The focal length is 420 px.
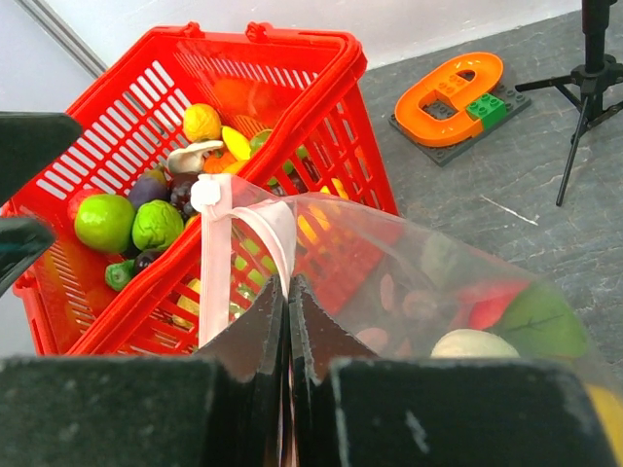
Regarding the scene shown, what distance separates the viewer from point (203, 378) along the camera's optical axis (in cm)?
3.2

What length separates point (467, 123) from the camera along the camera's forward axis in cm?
50.5

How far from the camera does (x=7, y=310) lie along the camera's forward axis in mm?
735

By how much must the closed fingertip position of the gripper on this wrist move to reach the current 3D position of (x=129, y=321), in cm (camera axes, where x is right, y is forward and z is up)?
(-10.7, 11.4, -3.9)

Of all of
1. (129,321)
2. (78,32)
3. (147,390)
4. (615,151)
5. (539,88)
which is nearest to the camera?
(147,390)

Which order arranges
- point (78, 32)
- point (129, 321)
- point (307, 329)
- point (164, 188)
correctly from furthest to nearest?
point (78, 32)
point (164, 188)
point (129, 321)
point (307, 329)

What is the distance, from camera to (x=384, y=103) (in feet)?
2.10

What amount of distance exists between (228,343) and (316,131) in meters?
0.25

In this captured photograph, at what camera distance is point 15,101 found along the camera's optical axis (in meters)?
0.76

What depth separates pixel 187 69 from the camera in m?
0.61

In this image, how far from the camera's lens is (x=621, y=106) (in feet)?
1.41

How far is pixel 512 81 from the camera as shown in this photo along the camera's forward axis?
0.54m

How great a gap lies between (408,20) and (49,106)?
0.70 m

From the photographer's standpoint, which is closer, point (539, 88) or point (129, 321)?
point (129, 321)

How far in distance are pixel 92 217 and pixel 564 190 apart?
52.7 centimetres

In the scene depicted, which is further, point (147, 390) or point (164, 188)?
point (164, 188)

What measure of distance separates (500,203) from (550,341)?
0.532 feet

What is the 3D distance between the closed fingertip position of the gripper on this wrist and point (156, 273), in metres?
0.14

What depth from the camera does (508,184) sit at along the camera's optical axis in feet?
1.51

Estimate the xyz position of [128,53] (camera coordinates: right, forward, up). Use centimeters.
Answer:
(-26.2, 58.8, 25.7)

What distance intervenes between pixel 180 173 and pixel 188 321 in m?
0.40

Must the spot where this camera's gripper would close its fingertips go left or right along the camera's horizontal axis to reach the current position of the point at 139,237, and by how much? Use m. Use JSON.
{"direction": "left", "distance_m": 0.211}

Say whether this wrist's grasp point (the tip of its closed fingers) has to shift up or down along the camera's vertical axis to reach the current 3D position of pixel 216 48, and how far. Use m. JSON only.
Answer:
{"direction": "up", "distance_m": 0.232}

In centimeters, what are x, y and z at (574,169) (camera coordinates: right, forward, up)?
(26.5, 43.5, 6.4)

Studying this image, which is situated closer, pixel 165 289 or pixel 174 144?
pixel 165 289

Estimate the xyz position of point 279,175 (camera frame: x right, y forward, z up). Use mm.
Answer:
(-23, 303, 42)

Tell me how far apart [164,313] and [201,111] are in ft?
1.40
